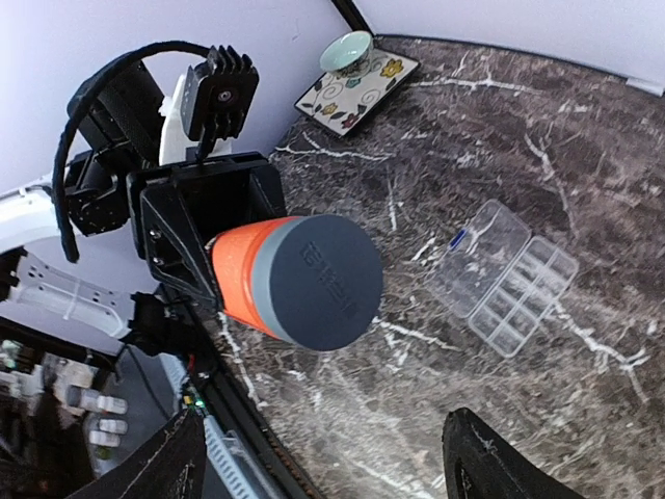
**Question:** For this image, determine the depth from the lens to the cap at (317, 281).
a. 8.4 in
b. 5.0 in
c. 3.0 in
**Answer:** b.

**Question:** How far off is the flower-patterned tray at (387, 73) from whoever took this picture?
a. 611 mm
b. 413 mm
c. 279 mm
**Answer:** a.

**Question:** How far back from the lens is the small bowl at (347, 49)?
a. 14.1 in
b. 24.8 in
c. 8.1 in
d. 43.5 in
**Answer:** b.

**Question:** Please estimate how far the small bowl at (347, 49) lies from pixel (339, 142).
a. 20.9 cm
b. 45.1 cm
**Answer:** a.

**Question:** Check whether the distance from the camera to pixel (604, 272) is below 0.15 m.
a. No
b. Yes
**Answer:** a.

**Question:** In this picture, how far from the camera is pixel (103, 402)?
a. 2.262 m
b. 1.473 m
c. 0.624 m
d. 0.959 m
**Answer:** c.

